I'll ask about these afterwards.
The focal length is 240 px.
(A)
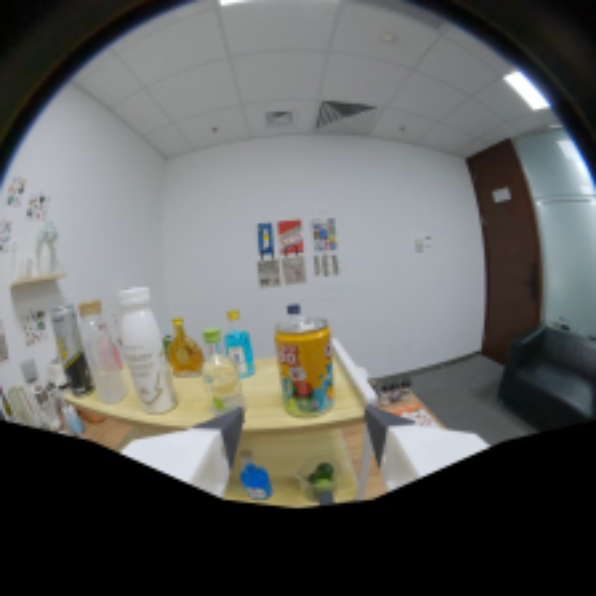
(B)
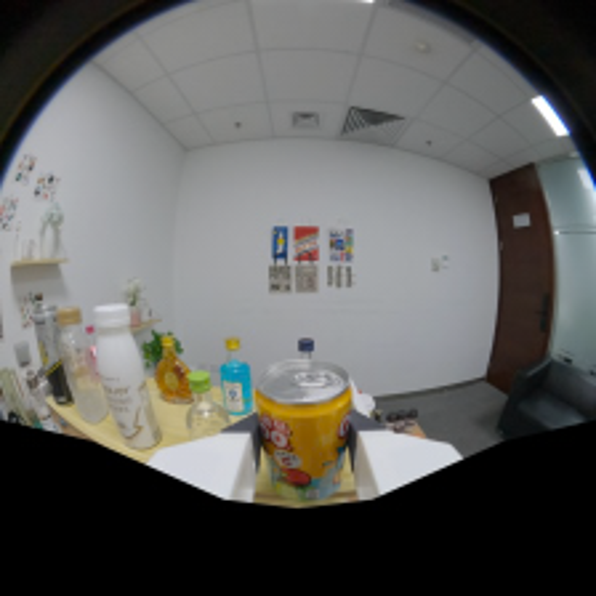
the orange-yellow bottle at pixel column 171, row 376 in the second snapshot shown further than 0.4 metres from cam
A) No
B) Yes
A

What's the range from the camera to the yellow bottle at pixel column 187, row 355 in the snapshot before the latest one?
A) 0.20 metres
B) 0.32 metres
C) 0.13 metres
B

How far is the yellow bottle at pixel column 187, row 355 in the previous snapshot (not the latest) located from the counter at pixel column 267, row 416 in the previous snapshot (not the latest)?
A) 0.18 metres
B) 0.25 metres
A

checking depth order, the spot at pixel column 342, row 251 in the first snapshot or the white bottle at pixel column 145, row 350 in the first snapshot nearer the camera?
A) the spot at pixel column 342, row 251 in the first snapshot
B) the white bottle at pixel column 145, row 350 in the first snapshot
B

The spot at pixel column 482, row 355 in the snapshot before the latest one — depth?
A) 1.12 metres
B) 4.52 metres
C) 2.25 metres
C

